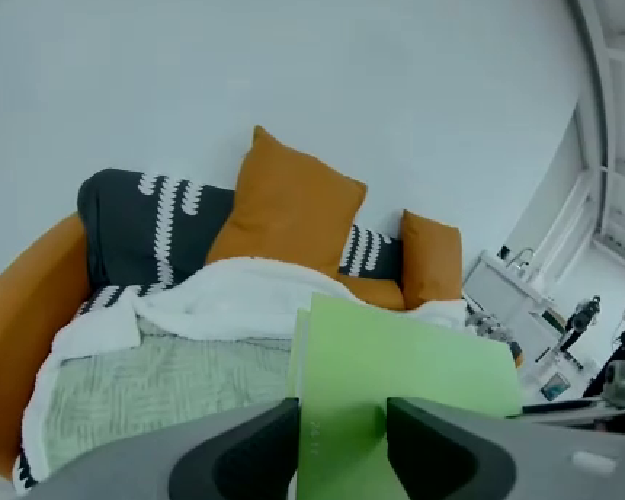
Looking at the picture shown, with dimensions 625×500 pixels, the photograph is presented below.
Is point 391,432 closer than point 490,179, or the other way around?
point 391,432

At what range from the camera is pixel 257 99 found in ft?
1.92

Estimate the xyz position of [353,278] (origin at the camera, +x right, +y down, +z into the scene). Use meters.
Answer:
(0.155, 0.105, 0.807)

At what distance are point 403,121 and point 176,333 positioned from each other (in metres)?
0.94

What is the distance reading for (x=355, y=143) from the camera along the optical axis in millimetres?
721

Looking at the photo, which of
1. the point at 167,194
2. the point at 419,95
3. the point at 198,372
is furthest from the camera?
the point at 419,95

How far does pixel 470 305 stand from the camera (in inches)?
35.96

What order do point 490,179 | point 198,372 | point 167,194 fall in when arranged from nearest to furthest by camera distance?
point 198,372
point 167,194
point 490,179

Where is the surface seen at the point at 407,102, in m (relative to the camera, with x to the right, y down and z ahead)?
(0.318, -0.545, 0.693)

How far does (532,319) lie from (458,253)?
722 mm

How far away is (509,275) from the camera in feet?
3.54

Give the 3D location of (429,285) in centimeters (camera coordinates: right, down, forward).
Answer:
(48.3, 13.6, 81.8)

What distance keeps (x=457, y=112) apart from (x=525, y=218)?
5.539ft

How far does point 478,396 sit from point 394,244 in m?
0.84

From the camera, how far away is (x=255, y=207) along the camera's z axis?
53.8cm

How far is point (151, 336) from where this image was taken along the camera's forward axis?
1.311 feet

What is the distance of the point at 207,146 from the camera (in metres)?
0.60

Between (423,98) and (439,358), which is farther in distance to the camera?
(423,98)

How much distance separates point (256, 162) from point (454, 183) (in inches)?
35.16

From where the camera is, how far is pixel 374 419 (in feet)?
0.30

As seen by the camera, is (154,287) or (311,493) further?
(154,287)

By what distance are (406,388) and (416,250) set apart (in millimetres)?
839

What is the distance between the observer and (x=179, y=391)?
31.7 cm
